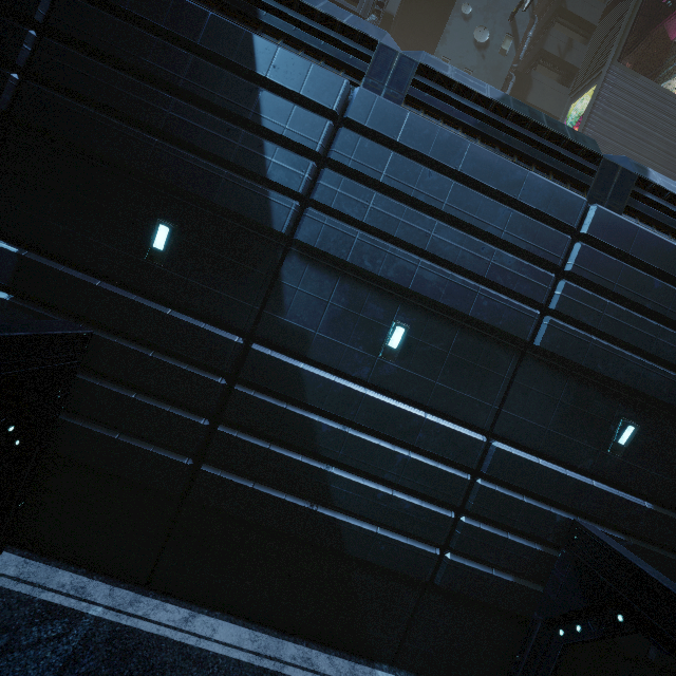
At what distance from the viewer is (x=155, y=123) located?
6879 millimetres

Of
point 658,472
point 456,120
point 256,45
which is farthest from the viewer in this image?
point 658,472

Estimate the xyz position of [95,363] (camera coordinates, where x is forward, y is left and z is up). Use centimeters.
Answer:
(696, 500, -53)

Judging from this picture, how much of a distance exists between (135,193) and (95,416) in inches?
186

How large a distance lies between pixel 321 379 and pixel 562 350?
563cm

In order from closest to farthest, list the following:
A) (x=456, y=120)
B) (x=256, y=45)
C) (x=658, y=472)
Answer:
1. (x=256, y=45)
2. (x=456, y=120)
3. (x=658, y=472)

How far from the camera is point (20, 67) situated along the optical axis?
6.67 metres

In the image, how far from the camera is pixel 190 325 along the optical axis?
7098mm

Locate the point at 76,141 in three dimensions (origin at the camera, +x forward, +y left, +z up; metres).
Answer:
(6.76, 5.23, 3.94)

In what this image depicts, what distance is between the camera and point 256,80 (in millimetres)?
7133

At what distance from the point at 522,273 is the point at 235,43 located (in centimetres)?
783

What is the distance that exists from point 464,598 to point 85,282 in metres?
11.1

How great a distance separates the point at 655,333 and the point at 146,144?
478 inches

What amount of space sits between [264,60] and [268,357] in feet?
20.3

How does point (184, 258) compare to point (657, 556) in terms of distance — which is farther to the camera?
point (657, 556)

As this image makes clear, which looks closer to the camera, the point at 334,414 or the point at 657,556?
the point at 334,414

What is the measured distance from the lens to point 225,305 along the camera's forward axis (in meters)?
7.35

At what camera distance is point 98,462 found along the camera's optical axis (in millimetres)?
7047

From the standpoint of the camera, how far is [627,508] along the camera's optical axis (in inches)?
321

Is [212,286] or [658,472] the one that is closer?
[212,286]

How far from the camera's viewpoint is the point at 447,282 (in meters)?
7.55

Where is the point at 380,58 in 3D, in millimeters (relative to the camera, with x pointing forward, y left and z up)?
(7645, -968, 6319)

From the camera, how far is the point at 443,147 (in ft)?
24.3
